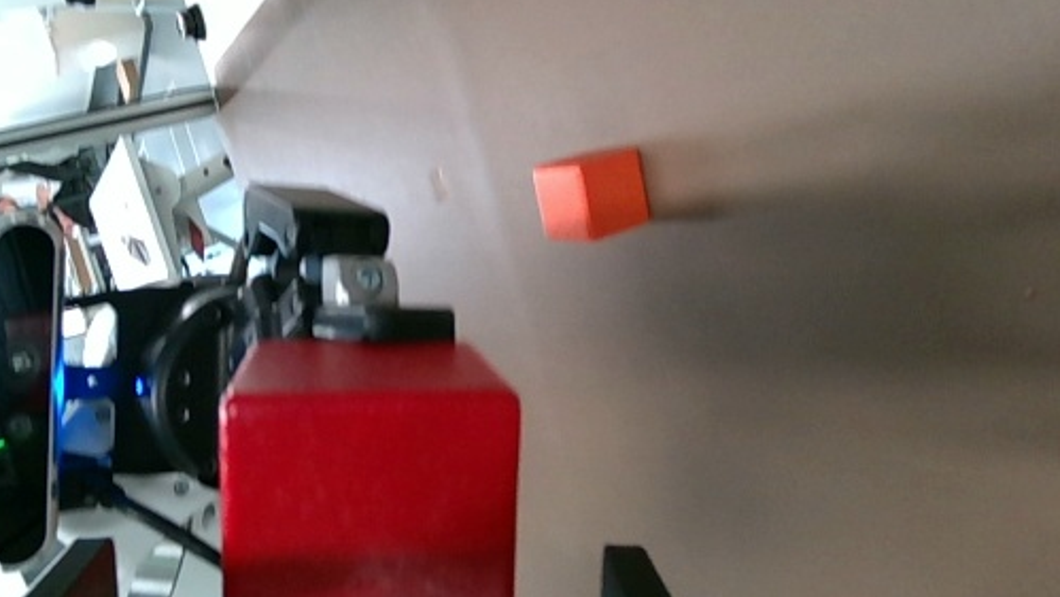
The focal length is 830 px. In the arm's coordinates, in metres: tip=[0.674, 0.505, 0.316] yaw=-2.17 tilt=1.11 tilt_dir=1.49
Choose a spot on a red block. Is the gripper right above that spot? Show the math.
Red block: at (370, 455)
Spot straight below the gripper: (367, 562)
Gap right in the image ≈ -0.004 m
Gap up in the image ≈ 0.024 m
Image right, in the arm's axes = (cos(yaw), sin(yaw)) = (cos(-2.17), sin(-2.17)) = (-0.564, -0.826)
Image up, in the arm's axes = (-sin(yaw), cos(yaw)) = (0.826, -0.564)
Move = gap right × image right + gap up × image up = -0.004 × (-0.564, -0.826) + 0.024 × (0.826, -0.564) = (0.022, -0.010) m
New position = tip + move = (0.674, 0.505) + (0.022, -0.010) = (0.696, 0.495) m
Distance to move = √(0.022² + (-0.010)²) = 0.024 m
Lined up (within 0.02 m)? 0.024 ≥ 0.02, so no
